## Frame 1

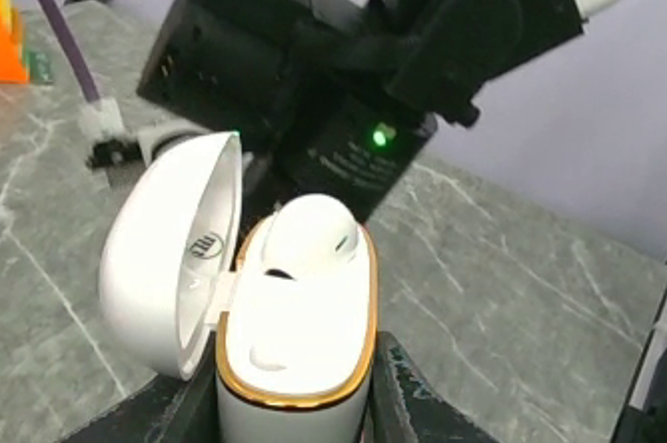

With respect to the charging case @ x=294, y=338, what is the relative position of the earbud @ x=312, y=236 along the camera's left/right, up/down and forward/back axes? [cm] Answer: 0.2 cm right, 1.5 cm up and 1.5 cm forward
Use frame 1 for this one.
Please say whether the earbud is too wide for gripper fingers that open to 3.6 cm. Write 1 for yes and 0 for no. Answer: 0
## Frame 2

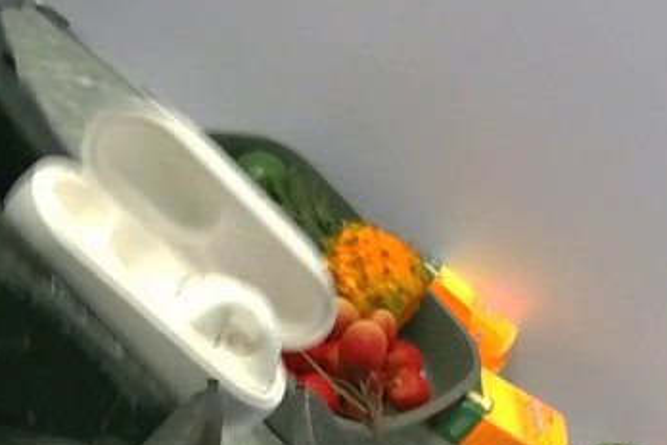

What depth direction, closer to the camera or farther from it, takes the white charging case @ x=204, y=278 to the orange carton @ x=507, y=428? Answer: farther
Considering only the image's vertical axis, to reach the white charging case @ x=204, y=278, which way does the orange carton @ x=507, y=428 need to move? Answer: up
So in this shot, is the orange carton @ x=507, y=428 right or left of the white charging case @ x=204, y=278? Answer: right
